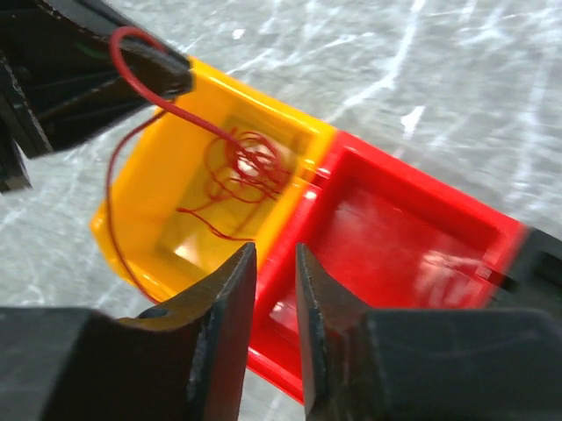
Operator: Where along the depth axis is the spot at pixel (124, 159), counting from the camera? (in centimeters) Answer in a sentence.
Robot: The estimated depth of the spot at pixel (124, 159) from the camera is 33.1 centimeters.
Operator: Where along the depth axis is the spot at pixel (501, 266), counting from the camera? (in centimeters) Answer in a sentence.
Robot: The distance between the lens and the spot at pixel (501, 266) is 19.0 centimeters.
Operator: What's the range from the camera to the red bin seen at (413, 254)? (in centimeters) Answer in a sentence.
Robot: The red bin seen at (413, 254) lies at roughly 27.1 centimeters from the camera.
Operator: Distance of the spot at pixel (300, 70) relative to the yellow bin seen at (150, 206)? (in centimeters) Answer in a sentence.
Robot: distance from the yellow bin seen at (150, 206) to the spot at pixel (300, 70) is roughly 17.4 centimeters
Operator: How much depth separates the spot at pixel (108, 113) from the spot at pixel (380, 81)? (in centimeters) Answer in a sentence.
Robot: The distance from the camera to the spot at pixel (380, 81) exceeds that to the spot at pixel (108, 113) by 12.7 centimeters.
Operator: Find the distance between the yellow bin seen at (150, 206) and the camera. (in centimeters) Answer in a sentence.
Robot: From the viewpoint of this photo, the yellow bin seen at (150, 206) is 27.6 centimeters away.
